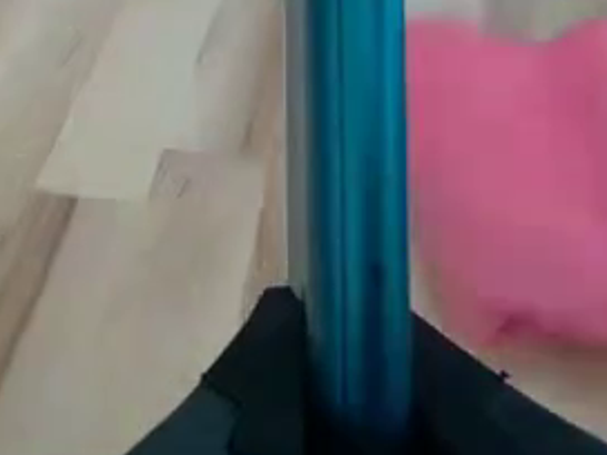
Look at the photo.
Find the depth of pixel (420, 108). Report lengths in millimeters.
292 millimeters
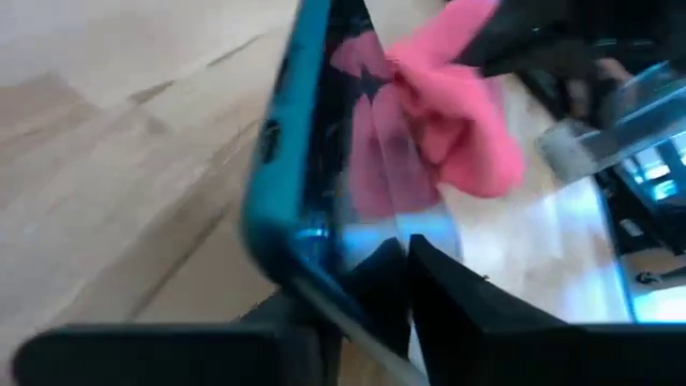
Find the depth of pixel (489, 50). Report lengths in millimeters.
235 millimeters
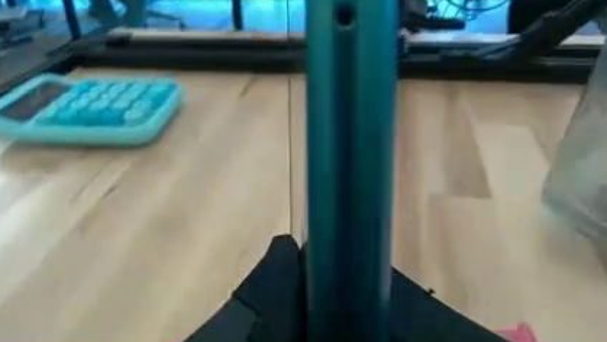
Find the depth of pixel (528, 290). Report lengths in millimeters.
248 millimeters
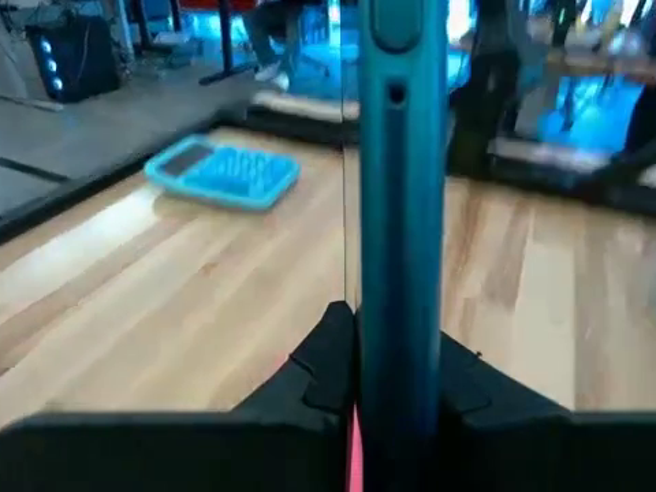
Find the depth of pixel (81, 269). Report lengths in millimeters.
400 millimeters
